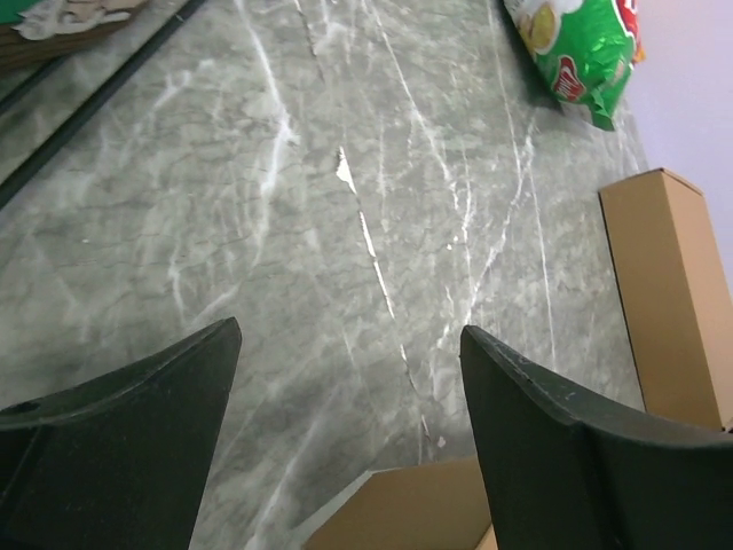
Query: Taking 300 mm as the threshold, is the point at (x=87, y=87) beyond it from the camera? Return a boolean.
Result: false
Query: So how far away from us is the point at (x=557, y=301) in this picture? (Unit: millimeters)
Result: roughly 379 mm
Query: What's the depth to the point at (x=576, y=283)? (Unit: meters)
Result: roughly 0.411 m
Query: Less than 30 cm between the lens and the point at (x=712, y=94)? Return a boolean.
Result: false
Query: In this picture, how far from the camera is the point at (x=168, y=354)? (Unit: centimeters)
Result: roughly 10.8 cm
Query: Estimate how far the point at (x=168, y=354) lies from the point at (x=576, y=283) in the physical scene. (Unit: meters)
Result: roughly 0.388 m
